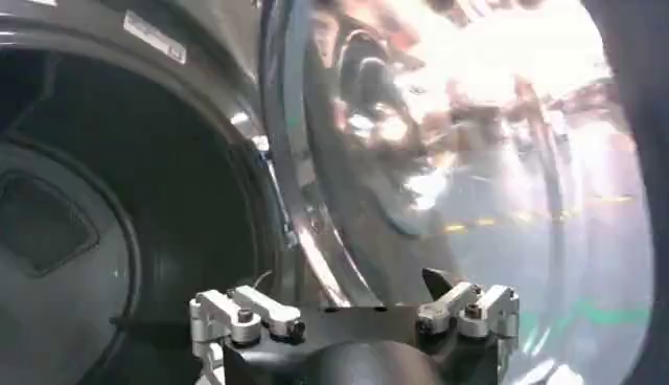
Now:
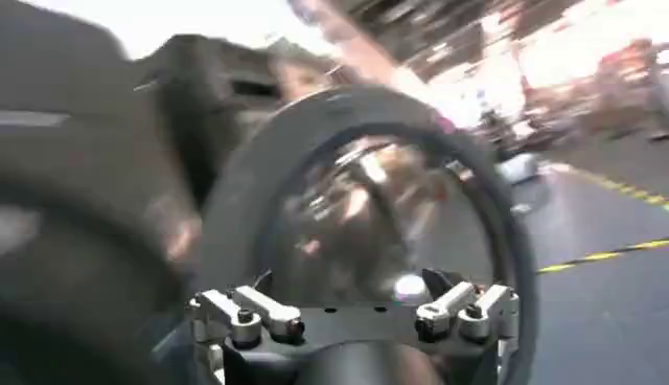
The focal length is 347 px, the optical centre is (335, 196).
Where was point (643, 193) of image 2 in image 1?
out of view
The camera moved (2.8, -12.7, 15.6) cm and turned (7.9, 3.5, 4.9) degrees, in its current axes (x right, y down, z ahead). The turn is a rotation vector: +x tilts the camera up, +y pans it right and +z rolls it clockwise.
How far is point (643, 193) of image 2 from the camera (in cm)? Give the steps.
Match in image 1: out of view, so can't triangulate
Depth by eye ≈ 203.9 cm
